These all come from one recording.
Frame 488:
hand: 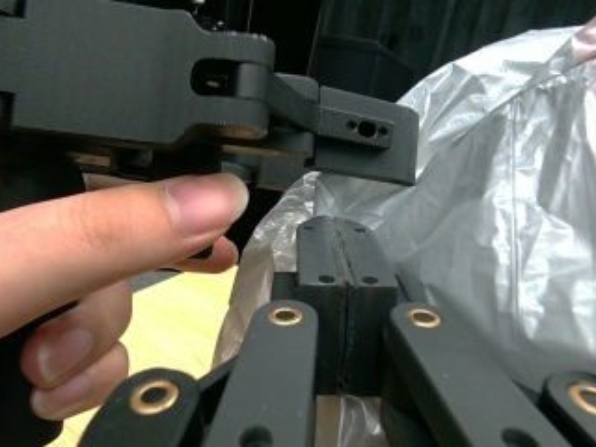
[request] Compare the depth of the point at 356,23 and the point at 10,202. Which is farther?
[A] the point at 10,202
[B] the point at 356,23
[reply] B
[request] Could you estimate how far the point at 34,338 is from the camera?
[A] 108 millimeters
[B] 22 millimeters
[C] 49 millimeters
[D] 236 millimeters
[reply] A
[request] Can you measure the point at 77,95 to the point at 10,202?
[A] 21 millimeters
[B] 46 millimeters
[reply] B
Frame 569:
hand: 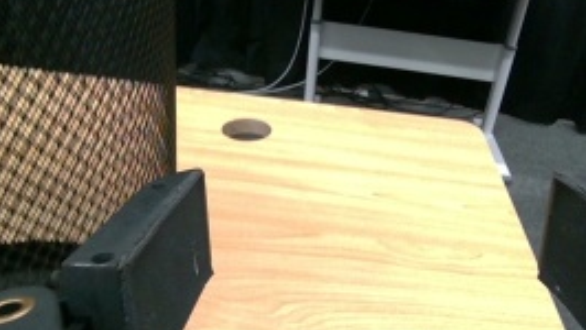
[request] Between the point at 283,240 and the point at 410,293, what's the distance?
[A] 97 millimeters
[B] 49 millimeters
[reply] A
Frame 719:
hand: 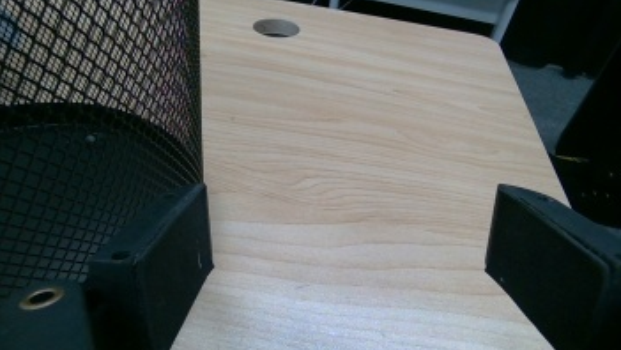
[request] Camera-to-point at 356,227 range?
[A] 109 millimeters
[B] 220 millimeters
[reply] B
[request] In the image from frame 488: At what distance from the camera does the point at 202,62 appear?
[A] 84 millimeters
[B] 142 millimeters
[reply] A
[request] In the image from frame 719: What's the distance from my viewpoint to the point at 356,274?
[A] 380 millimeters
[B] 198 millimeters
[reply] B
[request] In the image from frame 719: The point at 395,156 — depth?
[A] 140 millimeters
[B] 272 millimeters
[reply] B
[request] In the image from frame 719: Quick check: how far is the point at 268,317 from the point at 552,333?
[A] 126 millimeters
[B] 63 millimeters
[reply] A
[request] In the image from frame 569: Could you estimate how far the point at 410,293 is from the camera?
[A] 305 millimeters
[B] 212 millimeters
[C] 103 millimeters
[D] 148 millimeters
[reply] A
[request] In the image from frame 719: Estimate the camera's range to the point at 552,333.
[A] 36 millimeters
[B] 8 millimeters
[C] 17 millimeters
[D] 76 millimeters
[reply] D
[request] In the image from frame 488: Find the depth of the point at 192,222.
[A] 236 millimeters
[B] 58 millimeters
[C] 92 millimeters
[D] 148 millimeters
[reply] C
